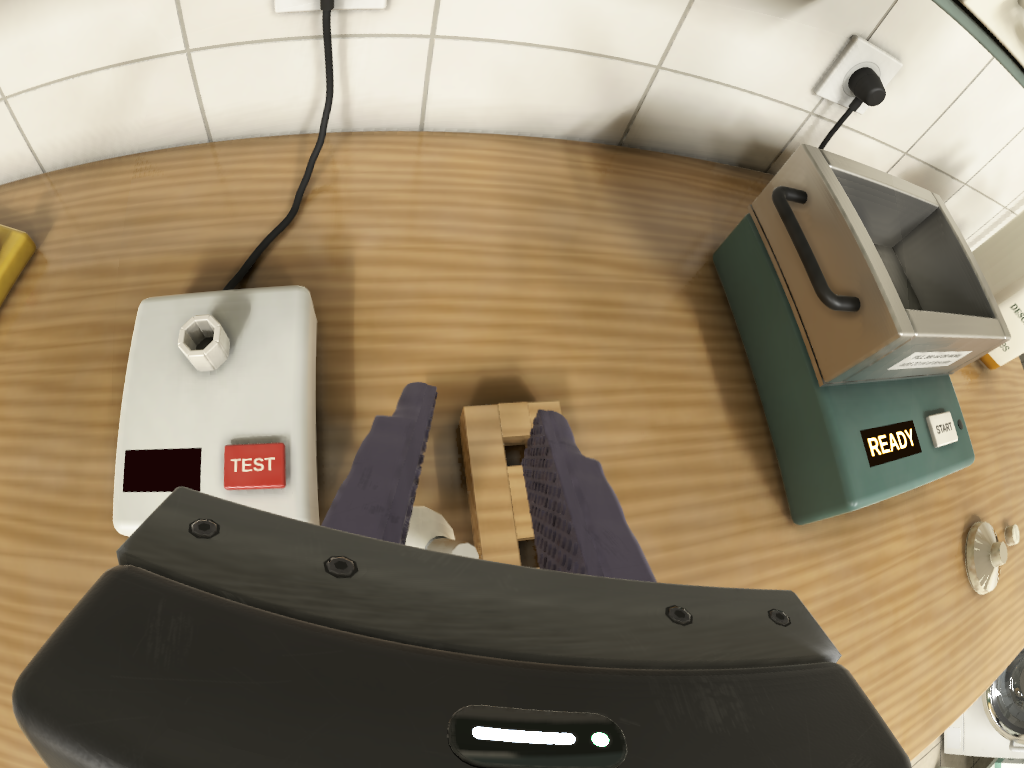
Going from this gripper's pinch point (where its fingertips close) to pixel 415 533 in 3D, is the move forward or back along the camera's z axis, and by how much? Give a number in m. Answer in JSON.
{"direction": "forward", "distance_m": 0.038}

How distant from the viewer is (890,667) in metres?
0.310

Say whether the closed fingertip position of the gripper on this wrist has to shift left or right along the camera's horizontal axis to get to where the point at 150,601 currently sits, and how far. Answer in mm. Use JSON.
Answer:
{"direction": "left", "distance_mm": 30}

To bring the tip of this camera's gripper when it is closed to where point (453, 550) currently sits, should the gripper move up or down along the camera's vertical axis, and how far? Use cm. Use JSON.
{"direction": "down", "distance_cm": 5.1}

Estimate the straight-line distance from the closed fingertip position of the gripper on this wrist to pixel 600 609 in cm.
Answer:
12.0

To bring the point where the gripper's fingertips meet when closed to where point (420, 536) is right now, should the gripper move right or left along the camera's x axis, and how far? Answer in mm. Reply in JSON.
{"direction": "left", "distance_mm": 30}

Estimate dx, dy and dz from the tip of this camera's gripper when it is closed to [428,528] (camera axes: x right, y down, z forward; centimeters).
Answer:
(-2.7, 5.0, 4.0)

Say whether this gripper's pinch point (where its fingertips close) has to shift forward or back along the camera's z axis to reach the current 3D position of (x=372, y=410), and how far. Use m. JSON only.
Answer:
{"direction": "forward", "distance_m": 0.128}

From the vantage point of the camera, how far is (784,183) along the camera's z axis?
1.063ft

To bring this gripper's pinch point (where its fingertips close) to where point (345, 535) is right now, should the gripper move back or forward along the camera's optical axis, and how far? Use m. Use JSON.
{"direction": "back", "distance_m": 0.115}

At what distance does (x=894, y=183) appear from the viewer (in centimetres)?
32.2

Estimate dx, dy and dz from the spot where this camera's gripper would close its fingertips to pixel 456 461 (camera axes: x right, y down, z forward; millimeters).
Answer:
(-23, 32, 127)

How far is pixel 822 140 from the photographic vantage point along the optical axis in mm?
469

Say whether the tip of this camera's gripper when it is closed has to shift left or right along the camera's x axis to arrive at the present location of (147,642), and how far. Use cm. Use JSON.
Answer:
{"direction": "left", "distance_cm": 2.7}

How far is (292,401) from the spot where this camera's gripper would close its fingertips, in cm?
13.1

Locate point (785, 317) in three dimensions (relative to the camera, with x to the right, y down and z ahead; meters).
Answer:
(0.205, -0.050, 0.342)

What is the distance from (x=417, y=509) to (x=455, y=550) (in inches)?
1.97

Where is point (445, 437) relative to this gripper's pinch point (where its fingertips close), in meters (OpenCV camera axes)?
(-0.030, 0.018, 0.132)

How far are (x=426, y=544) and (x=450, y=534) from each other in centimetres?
2.3

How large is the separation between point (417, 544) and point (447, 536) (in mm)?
14
